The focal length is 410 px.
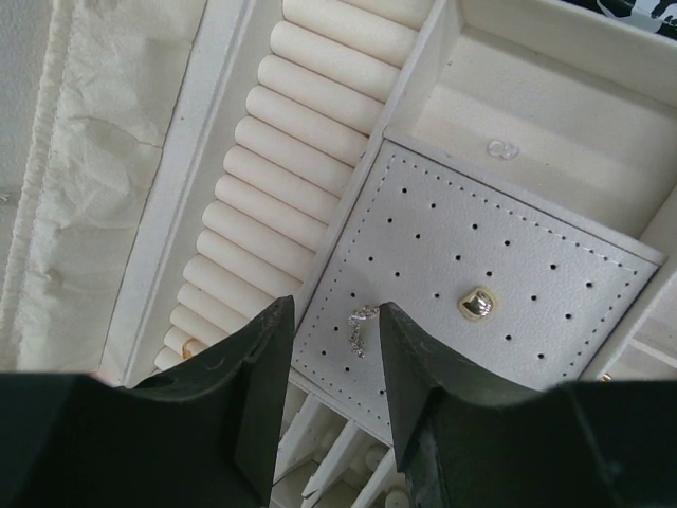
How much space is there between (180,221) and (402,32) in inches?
4.63

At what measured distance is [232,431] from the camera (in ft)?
0.220

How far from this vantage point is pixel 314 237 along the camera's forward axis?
0.173 meters

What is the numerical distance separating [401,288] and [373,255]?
0.053ft

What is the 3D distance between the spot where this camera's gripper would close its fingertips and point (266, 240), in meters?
0.051

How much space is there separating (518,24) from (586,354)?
11.4cm

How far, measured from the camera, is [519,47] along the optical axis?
0.158 meters

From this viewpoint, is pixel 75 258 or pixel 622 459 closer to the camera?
pixel 622 459

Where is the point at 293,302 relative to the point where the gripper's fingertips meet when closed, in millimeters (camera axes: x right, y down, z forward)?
(-17, -1, 21)

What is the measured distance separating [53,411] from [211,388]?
39 mm

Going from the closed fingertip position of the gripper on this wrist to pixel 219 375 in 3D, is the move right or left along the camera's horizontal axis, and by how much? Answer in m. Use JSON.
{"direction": "left", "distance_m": 0.022}

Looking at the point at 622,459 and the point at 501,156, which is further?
the point at 501,156

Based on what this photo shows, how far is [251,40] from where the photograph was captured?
15.9cm

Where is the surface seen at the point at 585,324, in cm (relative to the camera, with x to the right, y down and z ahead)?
(8.0, 2.2, 13.3)

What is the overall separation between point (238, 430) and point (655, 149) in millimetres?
167

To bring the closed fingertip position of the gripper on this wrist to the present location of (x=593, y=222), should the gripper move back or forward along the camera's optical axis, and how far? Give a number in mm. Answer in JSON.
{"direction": "back", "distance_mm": 20}

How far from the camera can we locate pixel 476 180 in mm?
140

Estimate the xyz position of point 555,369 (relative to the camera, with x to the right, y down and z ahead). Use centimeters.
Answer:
(7.3, 3.8, 13.8)

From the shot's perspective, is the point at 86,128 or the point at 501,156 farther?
the point at 501,156

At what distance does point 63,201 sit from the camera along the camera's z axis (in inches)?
5.98

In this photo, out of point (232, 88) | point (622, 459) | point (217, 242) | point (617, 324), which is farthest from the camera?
point (217, 242)

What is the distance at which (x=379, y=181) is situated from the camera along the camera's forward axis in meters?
0.153

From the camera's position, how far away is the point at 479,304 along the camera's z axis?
0.473ft

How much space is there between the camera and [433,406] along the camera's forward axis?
6.6 centimetres

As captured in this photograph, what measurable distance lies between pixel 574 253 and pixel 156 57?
0.532 ft

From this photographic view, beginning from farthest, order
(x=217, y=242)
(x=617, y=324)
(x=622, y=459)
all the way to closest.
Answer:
(x=217, y=242) > (x=617, y=324) > (x=622, y=459)

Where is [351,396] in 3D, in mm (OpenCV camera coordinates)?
(5, 56, 167)
